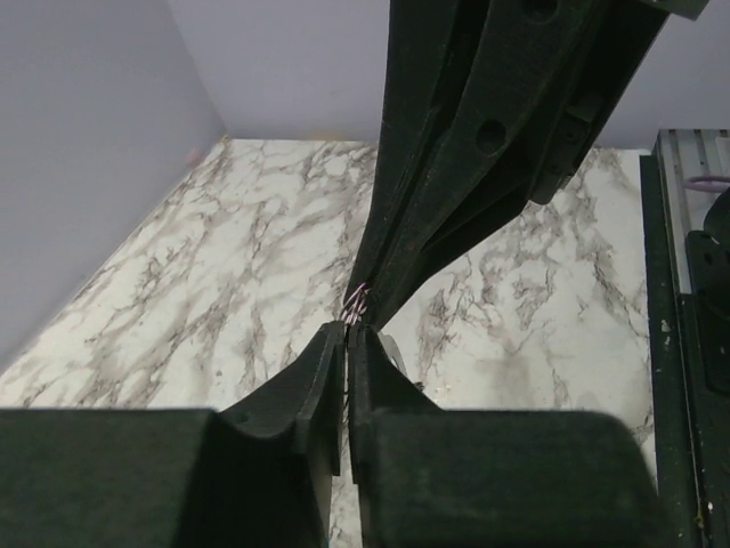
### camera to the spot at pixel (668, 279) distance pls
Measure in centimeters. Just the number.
46.4

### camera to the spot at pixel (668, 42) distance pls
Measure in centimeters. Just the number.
54.2

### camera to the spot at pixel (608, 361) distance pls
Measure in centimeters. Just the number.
41.5

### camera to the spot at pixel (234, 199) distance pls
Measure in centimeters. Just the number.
71.0

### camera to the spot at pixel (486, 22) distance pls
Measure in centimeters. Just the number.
10.4

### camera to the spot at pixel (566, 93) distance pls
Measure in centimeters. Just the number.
11.9

